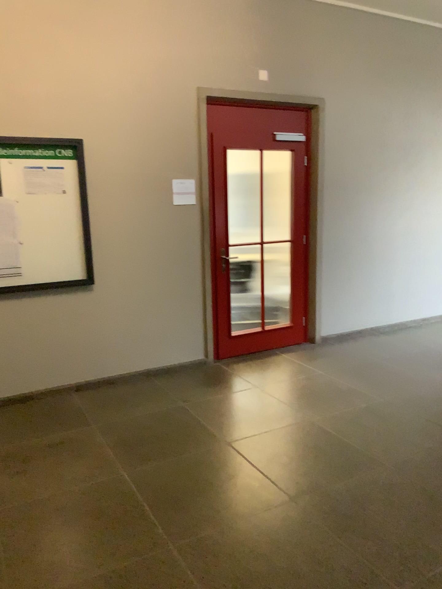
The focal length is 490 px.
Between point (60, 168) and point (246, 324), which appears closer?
point (60, 168)

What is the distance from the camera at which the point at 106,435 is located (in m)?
3.21

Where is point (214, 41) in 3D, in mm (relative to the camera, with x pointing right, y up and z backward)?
(-51, 2118, -4184)

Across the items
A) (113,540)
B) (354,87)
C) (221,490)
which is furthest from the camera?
(354,87)

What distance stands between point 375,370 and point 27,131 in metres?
3.45

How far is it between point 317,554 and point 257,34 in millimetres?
4120

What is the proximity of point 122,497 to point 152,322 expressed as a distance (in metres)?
1.92

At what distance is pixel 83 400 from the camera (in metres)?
3.78

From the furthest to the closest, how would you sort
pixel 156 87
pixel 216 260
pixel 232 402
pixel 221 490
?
pixel 216 260
pixel 156 87
pixel 232 402
pixel 221 490

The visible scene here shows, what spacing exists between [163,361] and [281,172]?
7.04 feet

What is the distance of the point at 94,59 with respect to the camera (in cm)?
373

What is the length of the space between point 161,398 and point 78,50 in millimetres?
2719

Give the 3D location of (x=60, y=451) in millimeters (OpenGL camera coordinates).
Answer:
(-990, -1008, -3014)

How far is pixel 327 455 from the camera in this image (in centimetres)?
291

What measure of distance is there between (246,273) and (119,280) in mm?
1301

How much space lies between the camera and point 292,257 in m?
4.95

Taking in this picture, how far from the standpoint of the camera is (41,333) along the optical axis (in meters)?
3.83

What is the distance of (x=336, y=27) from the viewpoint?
4727mm

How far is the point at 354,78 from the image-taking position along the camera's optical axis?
4.89 meters

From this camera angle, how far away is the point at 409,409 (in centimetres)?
351

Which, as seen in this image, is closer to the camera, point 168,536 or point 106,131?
point 168,536

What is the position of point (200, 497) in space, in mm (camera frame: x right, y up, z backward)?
(-102, -1084, -2529)

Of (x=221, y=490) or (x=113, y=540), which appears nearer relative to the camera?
(x=113, y=540)
